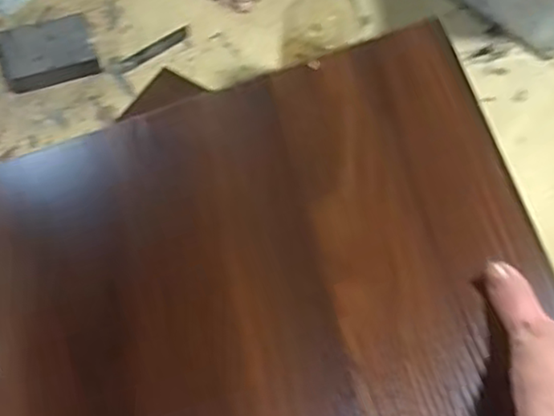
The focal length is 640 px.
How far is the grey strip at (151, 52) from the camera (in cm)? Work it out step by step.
Opposite edges: (114, 70), (188, 30)
Real size ≈ 9.5 cm
Size in pixels = √((188 - 114)² + (70 - 30)²) = 84 px
Depth = focal length × real size / size in pixels = 640 × 9.5 / 84 = 72.4 cm
